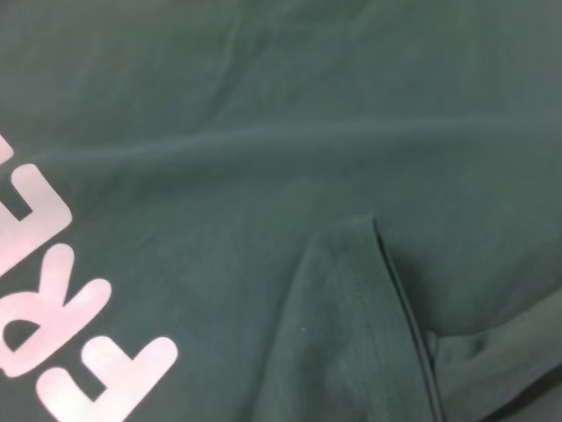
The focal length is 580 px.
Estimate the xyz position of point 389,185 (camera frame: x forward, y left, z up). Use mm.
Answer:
(239, -45, 11)

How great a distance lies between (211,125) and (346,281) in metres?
0.09

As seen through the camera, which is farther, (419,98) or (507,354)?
(419,98)

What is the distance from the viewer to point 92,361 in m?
0.22

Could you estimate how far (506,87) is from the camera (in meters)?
0.25

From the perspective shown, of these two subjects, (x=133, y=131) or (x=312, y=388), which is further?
(x=133, y=131)

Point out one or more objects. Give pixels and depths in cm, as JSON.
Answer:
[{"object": "lettering", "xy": [61, 310], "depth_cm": 23.0}]

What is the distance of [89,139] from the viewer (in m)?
0.26

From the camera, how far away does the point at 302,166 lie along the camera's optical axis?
0.804 ft

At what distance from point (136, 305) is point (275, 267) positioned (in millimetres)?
56

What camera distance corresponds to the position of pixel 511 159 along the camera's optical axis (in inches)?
9.43

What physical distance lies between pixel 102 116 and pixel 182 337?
0.11m

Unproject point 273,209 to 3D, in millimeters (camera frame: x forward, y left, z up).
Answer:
(239, 3, 1)

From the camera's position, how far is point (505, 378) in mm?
207

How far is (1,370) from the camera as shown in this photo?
0.22m

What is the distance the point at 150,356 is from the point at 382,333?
0.288 ft

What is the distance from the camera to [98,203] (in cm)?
24.6
